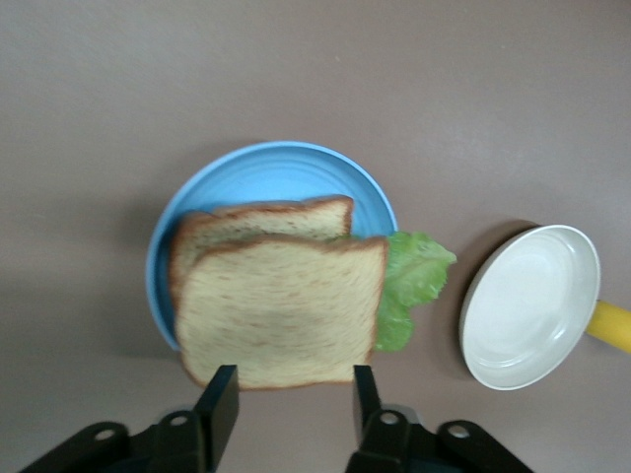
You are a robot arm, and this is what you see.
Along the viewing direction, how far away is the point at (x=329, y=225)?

29.8 cm

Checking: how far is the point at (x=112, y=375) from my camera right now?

29.6 cm

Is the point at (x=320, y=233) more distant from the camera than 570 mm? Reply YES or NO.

NO

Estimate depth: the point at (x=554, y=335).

47.6 cm

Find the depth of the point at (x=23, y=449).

28.7 cm

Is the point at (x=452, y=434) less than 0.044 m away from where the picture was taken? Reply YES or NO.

NO

